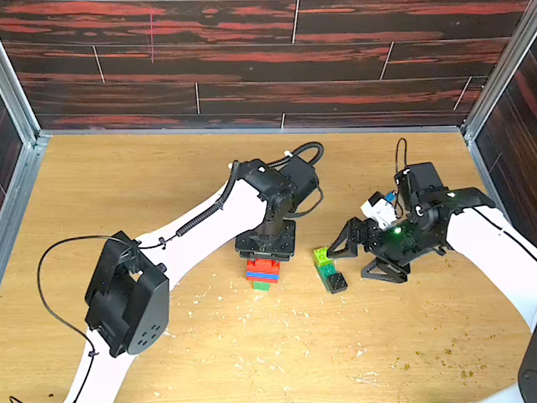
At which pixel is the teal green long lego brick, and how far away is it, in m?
(324, 271), 0.951 m
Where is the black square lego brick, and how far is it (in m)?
(337, 282), 0.913 m
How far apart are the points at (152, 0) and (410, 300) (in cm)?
80.4
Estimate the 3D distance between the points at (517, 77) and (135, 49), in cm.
88.8
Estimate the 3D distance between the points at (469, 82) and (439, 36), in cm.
18.4
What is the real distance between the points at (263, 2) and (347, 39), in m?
0.215
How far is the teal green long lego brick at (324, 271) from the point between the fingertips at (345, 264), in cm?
11.7
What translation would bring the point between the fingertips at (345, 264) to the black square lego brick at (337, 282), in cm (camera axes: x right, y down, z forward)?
0.1, 4.9, 7.3
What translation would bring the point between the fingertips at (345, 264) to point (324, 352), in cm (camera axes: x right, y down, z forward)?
-3.4, 17.0, 2.4
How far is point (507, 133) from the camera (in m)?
1.102
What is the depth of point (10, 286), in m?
0.954
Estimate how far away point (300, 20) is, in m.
0.990
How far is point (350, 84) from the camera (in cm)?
113.3
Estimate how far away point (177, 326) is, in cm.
90.1
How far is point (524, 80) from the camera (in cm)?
105.3
